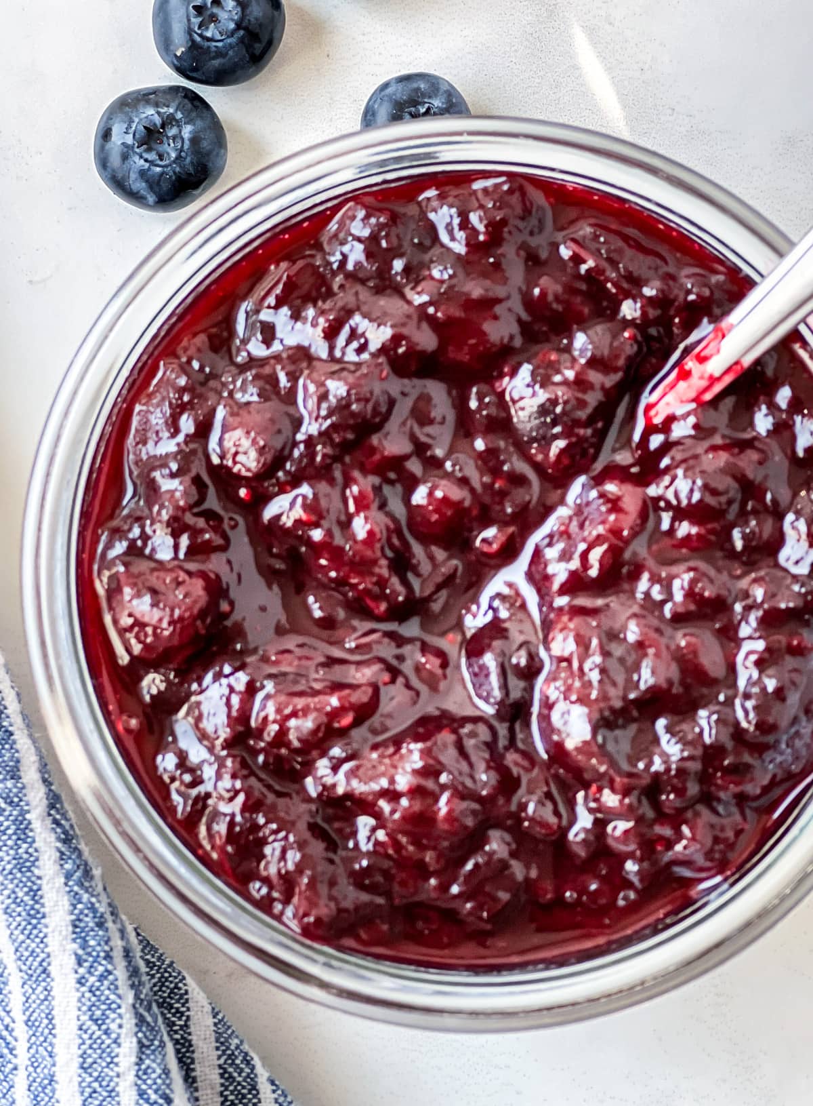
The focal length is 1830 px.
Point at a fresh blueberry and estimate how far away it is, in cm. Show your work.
Pixel: (159, 147)
Opposite edges: (94, 154), (225, 140)
Size in the image = √((225 - 94)² + (154 - 140)²) = 132 px
Physical size ≈ 1.6 cm
Distance = focal length × physical size / size in the image = 1830 × 1.6 / 132 = 22.2 cm
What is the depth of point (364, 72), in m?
0.228
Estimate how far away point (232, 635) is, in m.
0.192
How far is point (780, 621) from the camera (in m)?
0.185
